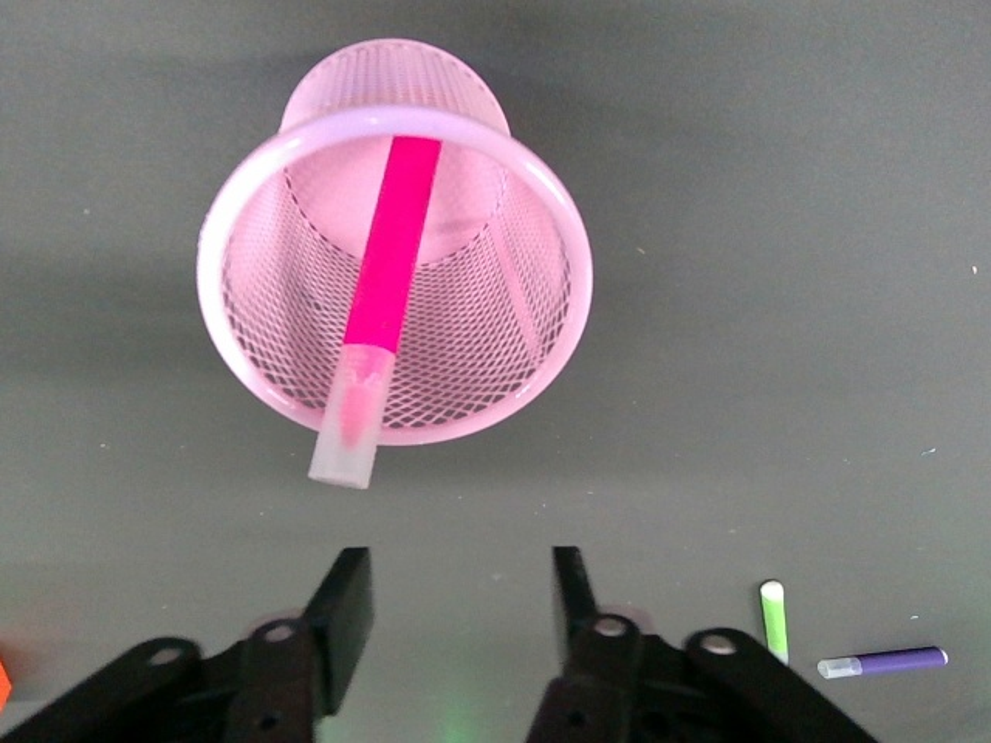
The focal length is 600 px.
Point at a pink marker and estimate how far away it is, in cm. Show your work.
Pixel: (360, 390)
Endpoints: (352, 304), (403, 316)
Apparent span = √((403 - 352)² + (316 - 304)²) = 52 px
True span ≈ 1.3 cm
Distance = focal length · true span / apparent span = 600 · 1.3 / 52 = 15.0 cm
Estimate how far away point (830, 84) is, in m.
0.216
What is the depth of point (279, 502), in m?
0.307
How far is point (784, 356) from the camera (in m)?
0.297
